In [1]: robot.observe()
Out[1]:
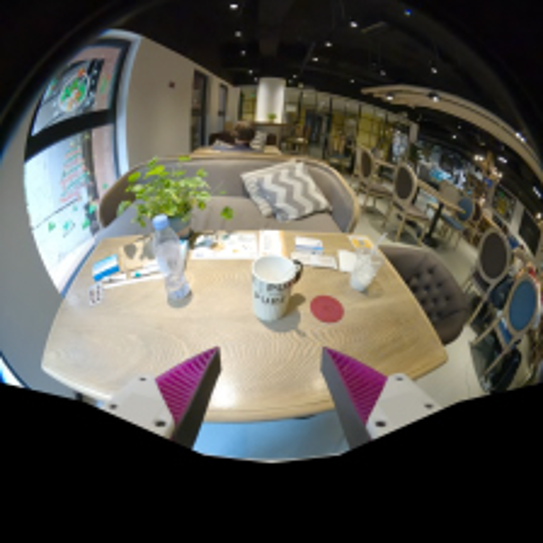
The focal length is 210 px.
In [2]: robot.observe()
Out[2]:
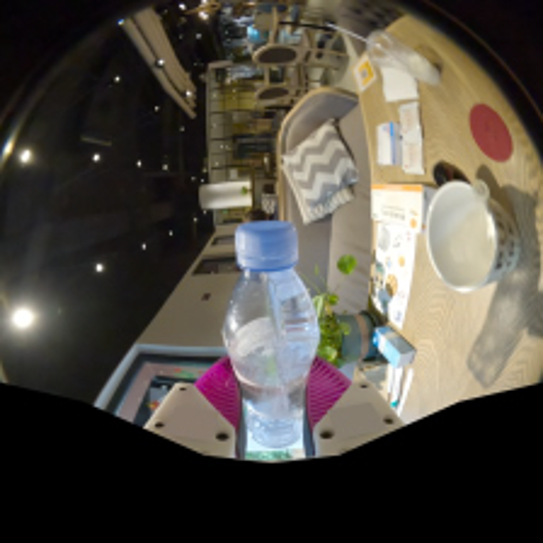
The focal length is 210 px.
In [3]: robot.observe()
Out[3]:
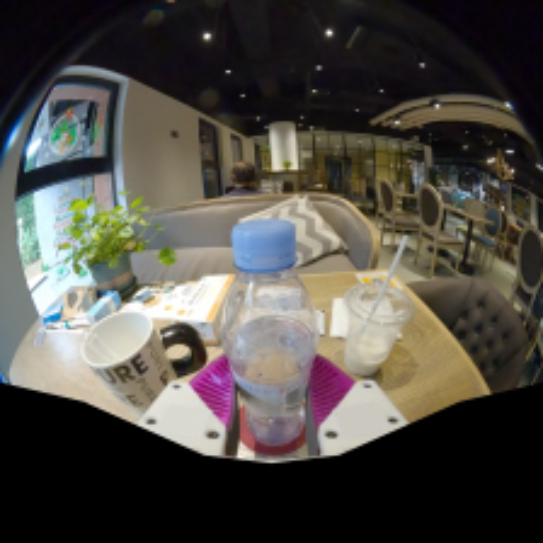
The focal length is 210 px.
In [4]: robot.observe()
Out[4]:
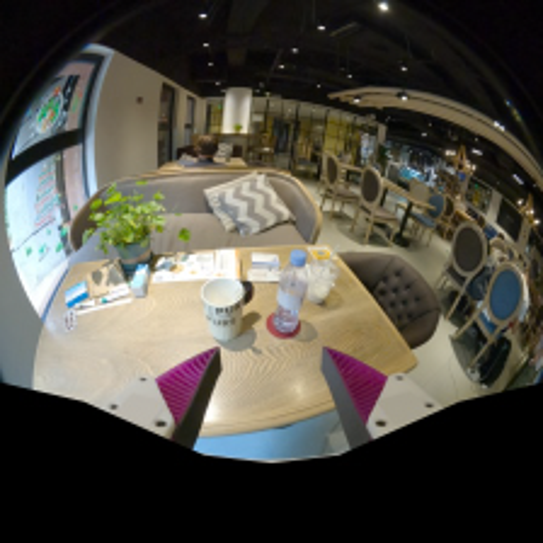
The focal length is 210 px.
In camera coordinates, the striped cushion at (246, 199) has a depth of 1.36 m.
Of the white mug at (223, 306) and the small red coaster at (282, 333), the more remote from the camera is the small red coaster.
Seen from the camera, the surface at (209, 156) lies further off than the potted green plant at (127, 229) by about 1.06 m.
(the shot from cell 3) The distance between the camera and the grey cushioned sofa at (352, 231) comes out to 1.11 m.
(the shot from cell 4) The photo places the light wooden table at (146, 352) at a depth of 0.41 m.
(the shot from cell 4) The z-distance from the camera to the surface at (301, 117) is 5.05 m.
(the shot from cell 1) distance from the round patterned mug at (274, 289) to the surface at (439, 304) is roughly 0.88 m
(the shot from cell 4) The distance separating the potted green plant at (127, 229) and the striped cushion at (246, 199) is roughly 0.95 m.
